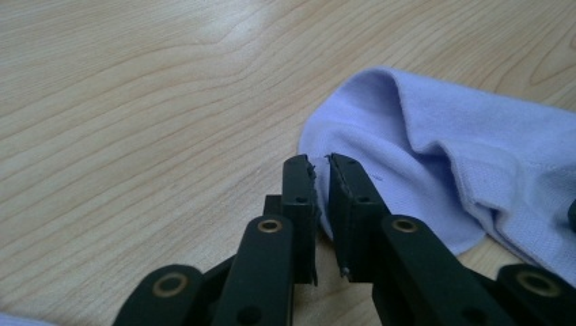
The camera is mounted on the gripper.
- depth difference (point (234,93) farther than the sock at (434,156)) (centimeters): 3.4
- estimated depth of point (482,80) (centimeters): 15.2
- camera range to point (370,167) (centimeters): 10.1
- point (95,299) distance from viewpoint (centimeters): 9.2
